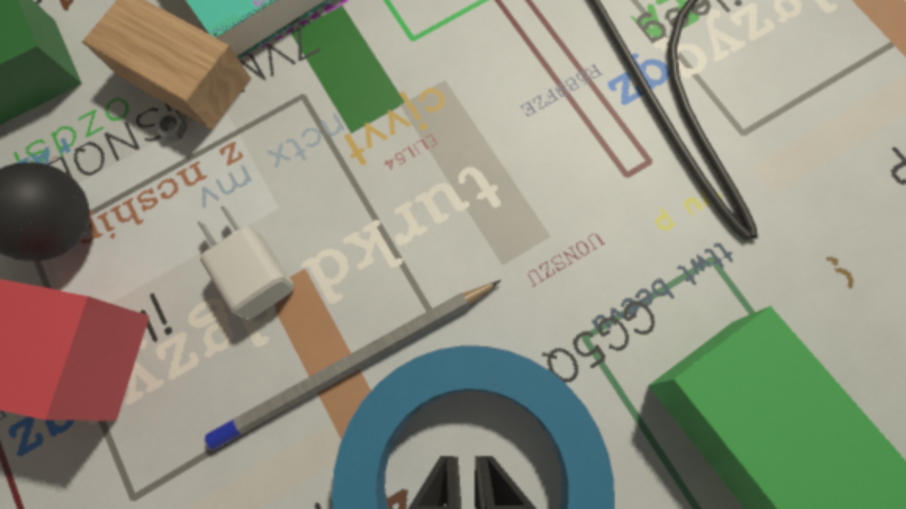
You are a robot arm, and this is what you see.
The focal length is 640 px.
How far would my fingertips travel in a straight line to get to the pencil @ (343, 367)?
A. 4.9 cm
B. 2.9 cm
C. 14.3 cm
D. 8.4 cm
C. 14.3 cm
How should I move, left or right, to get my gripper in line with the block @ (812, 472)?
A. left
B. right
B. right
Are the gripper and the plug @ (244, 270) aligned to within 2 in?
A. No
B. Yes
A. No
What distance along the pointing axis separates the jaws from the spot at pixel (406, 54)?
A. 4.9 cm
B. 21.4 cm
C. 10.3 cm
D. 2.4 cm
B. 21.4 cm
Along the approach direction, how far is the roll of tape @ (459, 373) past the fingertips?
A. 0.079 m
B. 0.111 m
B. 0.111 m
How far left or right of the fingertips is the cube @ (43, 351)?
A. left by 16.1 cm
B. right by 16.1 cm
A. left by 16.1 cm
